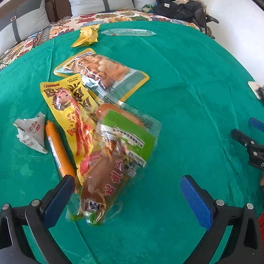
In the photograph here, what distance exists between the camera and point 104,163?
112 millimetres

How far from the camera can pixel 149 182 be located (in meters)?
0.140

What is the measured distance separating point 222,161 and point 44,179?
0.870ft

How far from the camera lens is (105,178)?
0.347ft

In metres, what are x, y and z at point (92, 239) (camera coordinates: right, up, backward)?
(-0.047, -0.130, -0.104)

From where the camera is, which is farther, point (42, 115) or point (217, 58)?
point (217, 58)

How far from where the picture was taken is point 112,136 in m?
0.126

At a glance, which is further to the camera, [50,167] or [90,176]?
[50,167]

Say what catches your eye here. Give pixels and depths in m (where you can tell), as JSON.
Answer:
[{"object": "yellow cartoon pack", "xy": [68, 113], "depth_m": 0.150}, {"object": "white triangular packet", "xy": [32, 132], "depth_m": 0.117}, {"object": "orange sausage", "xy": [58, 150], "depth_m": 0.129}, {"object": "brown drumstick", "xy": [104, 182], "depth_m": 0.104}, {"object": "crumpled yellow wrapper", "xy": [86, 35], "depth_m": 0.248}, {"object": "long clear tube pack", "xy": [129, 32]}]

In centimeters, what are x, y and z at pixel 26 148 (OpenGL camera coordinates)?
(-16.3, -2.3, -14.1)

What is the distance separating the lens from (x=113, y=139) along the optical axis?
0.126 metres

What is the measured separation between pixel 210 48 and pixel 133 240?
0.583 metres

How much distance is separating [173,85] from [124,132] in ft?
0.458

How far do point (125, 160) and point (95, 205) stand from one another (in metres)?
0.053

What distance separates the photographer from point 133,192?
134 mm

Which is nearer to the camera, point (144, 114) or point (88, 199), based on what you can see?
point (88, 199)

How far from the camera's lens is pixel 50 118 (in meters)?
0.161

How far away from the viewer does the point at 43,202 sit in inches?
2.25
